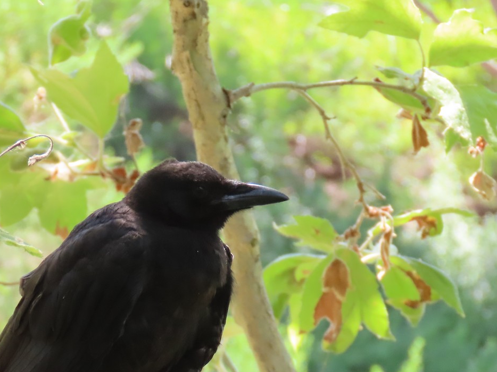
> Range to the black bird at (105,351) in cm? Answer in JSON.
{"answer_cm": 94.8}
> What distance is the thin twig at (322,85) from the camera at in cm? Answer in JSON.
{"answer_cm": 99.4}
